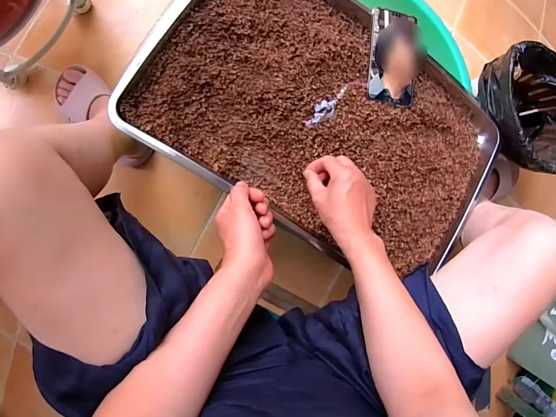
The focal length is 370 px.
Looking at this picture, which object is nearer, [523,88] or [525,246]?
[525,246]

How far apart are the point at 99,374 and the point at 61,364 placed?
4.1cm

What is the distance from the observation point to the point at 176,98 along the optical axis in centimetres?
50.8

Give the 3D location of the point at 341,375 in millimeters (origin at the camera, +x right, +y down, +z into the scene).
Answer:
(78, 196, 400)

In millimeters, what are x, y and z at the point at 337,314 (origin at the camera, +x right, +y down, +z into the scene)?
(77, 131, 443)

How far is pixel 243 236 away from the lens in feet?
1.284

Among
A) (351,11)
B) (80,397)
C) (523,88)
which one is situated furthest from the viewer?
(523,88)

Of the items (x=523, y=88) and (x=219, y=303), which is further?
(x=523, y=88)

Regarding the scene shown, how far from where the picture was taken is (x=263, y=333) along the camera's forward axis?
0.441m

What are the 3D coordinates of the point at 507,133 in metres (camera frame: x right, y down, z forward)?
(0.433, -0.151, 0.585)

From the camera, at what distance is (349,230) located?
17.74 inches

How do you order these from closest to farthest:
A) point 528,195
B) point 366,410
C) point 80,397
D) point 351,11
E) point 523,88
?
1. point 80,397
2. point 366,410
3. point 351,11
4. point 523,88
5. point 528,195

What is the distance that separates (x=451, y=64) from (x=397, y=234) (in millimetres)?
360

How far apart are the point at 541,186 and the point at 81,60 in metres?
1.254

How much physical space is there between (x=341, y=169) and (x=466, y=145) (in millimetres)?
301

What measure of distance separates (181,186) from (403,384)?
21.63 inches

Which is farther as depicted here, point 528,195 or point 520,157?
point 528,195

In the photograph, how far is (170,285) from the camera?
35.5 centimetres

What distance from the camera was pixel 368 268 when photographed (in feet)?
1.398

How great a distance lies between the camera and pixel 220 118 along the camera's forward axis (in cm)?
53.5

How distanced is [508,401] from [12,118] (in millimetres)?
1533

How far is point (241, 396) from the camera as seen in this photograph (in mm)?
334

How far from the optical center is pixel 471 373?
37.0 centimetres
